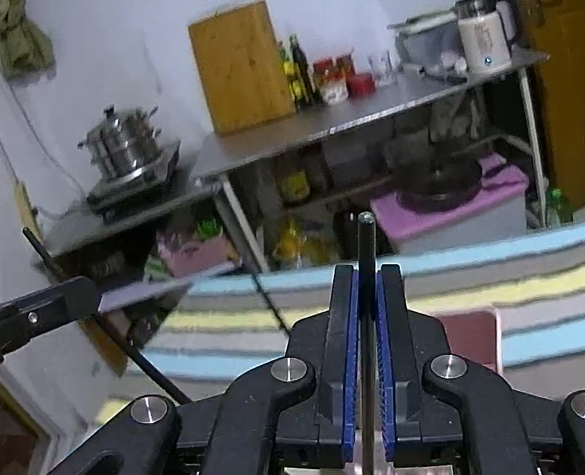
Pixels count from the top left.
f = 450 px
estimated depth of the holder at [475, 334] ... 0.323 m.
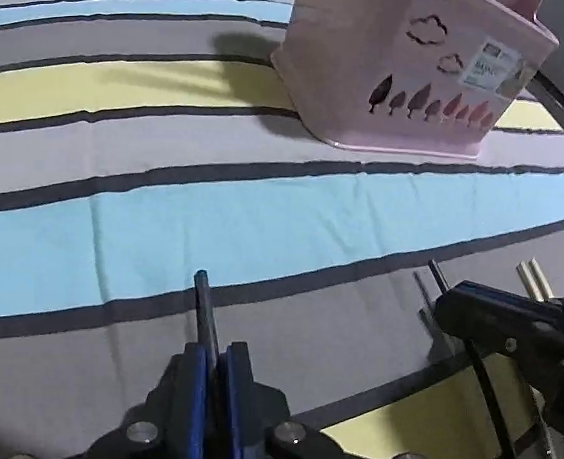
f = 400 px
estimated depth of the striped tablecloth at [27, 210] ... 0.127 m.
